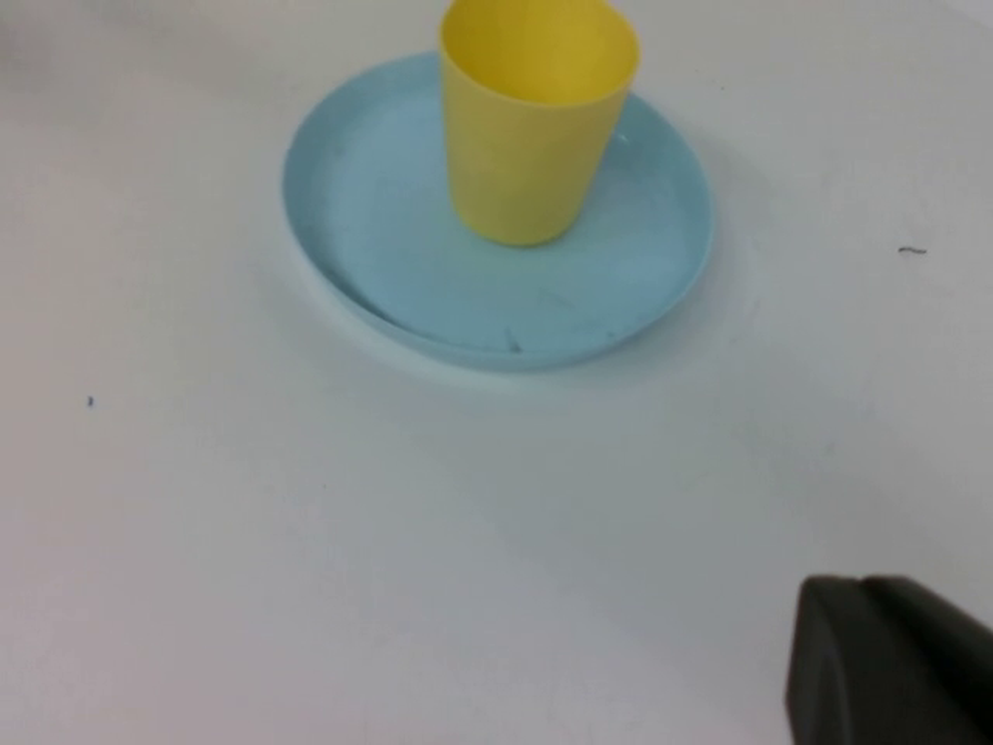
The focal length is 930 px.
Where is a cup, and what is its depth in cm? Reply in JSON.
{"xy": [536, 70], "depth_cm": 38.9}
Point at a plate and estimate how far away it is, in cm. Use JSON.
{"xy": [463, 298], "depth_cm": 37.9}
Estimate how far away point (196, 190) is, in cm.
40.0
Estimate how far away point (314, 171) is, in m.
0.408
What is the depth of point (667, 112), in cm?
44.8
